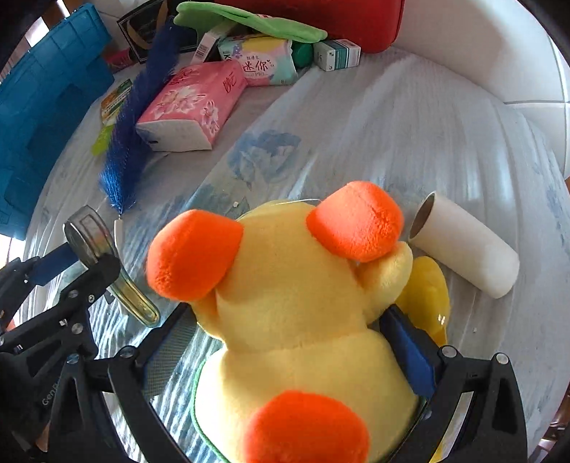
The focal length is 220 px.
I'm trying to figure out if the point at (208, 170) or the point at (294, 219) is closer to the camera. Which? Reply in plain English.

Should be the point at (294, 219).

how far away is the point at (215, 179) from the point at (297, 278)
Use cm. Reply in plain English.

Close to 14.3 cm.

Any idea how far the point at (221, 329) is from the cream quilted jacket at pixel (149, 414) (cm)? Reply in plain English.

The camera can't see the cream quilted jacket from here.

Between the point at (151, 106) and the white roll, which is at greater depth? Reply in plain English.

The more distant is the point at (151, 106).

